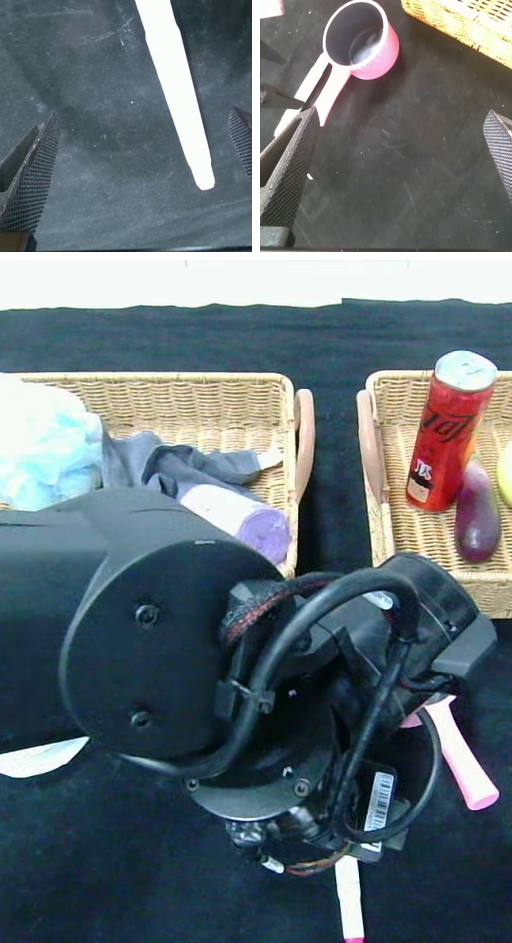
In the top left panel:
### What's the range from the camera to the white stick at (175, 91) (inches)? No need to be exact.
~5 inches.

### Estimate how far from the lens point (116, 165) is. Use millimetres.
~154 millimetres.

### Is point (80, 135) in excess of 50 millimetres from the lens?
Yes.

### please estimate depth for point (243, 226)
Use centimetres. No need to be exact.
~23 centimetres.

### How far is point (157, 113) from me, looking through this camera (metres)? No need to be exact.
~0.13 metres.

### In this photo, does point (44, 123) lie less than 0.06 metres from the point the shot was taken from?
No.

